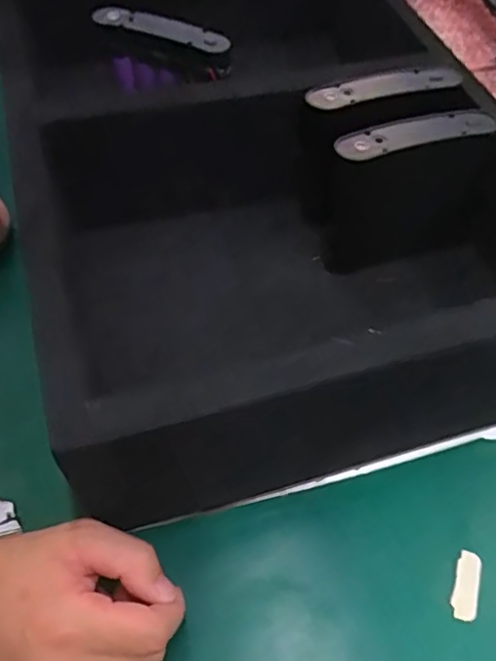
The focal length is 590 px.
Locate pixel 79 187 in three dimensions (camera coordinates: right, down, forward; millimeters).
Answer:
(-127, -106, 484)

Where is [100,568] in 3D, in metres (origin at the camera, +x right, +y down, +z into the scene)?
(-0.079, 0.127, 0.307)

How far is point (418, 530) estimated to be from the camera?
356 millimetres

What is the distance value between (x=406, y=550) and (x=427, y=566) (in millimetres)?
16

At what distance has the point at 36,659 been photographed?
26.7cm

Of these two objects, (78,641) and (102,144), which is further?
(102,144)

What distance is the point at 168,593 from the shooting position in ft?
1.006

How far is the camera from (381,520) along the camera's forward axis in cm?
36.0

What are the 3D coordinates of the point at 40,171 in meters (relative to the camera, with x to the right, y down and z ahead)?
(-0.148, -0.111, 0.460)

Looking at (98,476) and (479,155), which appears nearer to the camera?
(98,476)

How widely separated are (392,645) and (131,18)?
1.648 ft

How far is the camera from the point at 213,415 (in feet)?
0.952

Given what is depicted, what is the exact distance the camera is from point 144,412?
11.30 inches

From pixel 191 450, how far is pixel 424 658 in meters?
0.180

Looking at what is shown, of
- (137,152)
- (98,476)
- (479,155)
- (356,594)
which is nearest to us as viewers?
(98,476)

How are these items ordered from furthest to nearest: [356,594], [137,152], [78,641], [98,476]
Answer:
[137,152] > [356,594] > [98,476] > [78,641]

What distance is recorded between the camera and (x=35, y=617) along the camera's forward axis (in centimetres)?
27.2

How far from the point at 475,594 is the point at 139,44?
485mm

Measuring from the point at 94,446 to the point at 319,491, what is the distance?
163 mm

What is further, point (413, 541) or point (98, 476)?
point (413, 541)

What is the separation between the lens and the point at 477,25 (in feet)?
2.405

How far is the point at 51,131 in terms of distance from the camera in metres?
0.442

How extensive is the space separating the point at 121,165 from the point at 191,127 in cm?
6.2
